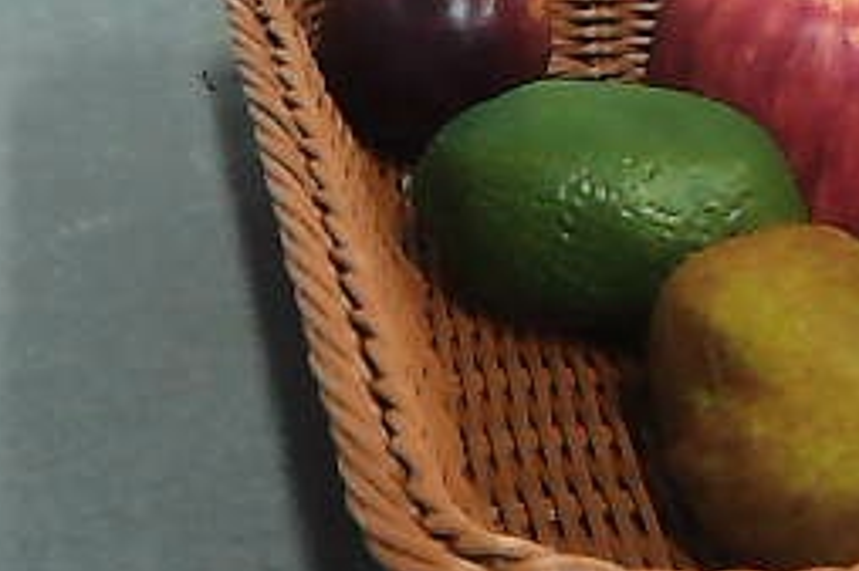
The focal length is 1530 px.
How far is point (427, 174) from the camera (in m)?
0.348
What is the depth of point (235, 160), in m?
0.439
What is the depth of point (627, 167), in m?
0.316
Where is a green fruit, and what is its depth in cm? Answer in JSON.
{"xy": [566, 194], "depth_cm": 31.7}
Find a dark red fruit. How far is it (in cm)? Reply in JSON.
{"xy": [437, 5], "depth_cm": 38.1}
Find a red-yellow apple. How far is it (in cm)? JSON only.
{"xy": [830, 38], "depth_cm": 34.1}
